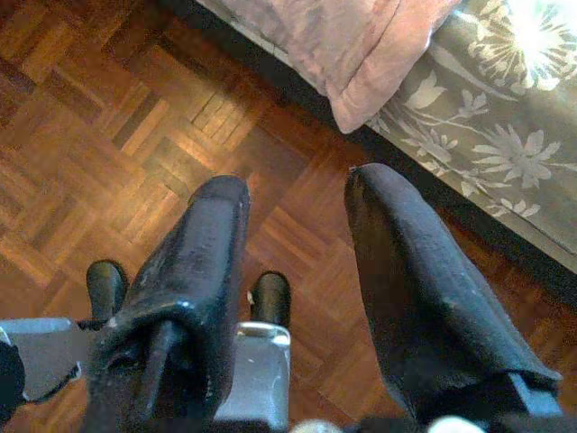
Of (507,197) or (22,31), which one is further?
(22,31)

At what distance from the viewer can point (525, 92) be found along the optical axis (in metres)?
0.309

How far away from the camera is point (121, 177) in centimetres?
69.1

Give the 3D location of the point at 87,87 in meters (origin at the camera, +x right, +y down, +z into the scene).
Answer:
(-0.381, -0.244, 0.693)

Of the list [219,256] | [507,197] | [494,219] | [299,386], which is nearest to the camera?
[219,256]

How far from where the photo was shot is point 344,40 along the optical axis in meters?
0.360

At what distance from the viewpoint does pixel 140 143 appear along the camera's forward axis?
69.3 cm

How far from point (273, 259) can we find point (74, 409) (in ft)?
1.533

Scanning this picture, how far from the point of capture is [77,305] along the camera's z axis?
0.684 meters

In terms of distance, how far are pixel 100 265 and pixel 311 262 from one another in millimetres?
395

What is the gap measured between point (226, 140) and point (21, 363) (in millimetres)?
469

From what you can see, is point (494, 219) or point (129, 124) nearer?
point (494, 219)

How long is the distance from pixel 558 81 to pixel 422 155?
0.205 metres

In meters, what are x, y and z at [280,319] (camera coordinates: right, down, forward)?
(-0.007, 0.178, 0.605)

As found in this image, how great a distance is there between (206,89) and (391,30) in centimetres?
45.2

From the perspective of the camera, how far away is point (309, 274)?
2.261ft

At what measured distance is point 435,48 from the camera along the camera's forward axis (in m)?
0.319

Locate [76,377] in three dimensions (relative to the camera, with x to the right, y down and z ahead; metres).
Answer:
(-0.244, 0.192, 0.421)

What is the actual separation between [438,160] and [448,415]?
0.457 metres

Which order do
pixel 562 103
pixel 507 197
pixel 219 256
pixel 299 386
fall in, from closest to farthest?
1. pixel 219 256
2. pixel 562 103
3. pixel 507 197
4. pixel 299 386

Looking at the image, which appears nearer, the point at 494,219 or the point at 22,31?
the point at 494,219

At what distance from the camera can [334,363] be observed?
2.250 feet

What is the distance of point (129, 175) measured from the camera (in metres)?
0.692
